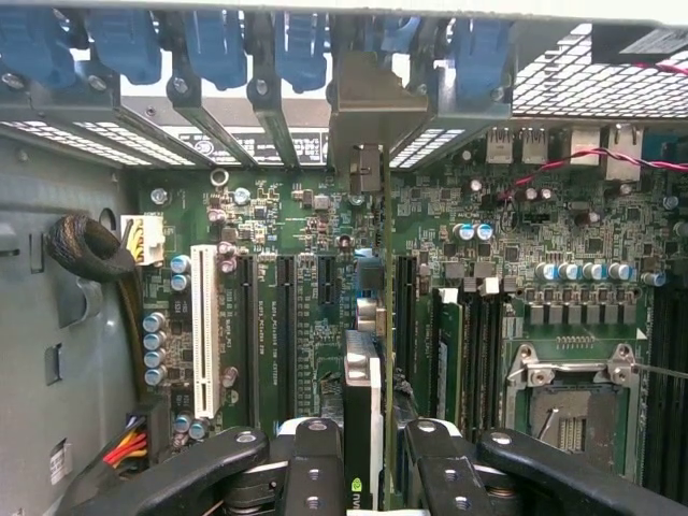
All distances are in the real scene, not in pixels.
What's the straight distance from the spot at column 646, row 418 over to the spot at column 68, row 251? Reply in plain English.
The spot at column 68, row 251 lies at a distance from the spot at column 646, row 418 of about 0.298m.
what is distance between the spot at column 488, row 314 and the spot at column 598, row 359
Reply in plain English.
The spot at column 488, row 314 and the spot at column 598, row 359 sit about 0.070m from each other.
Check whether the distance from the camera to the spot at column 488, row 314 is below 0.1m. (yes/no)
No
Please determine how far apart the spot at column 405, row 238 and the spot at column 649, row 458 are. Reply in plain English.
A string stretched from the spot at column 405, row 238 to the spot at column 649, row 458 would measure 0.189m.
